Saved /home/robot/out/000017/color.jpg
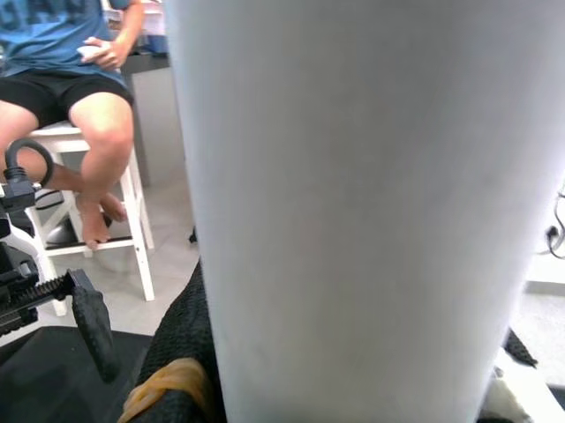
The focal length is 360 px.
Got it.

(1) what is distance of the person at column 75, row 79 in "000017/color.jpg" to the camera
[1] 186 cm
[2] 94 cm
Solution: [2] 94 cm
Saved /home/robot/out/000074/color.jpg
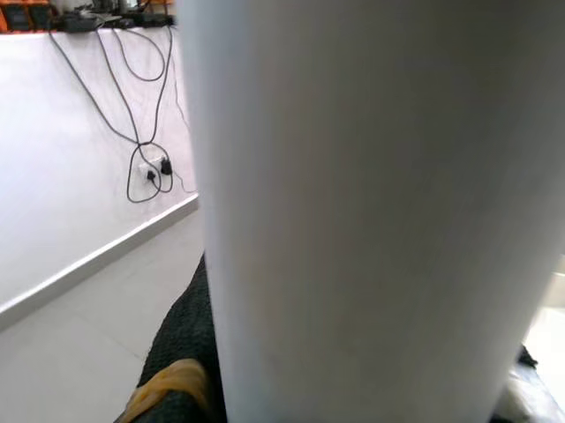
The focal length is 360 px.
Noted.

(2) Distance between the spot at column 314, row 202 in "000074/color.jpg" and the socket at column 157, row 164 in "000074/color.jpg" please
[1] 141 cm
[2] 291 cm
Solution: [1] 141 cm
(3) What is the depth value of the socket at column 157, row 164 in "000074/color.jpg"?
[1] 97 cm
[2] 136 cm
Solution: [2] 136 cm
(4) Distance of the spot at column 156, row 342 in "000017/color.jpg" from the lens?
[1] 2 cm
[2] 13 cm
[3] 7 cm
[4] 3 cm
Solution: [3] 7 cm
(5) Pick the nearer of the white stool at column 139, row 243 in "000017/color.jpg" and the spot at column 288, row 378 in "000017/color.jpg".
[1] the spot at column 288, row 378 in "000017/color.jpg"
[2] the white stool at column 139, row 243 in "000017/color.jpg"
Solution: [1] the spot at column 288, row 378 in "000017/color.jpg"
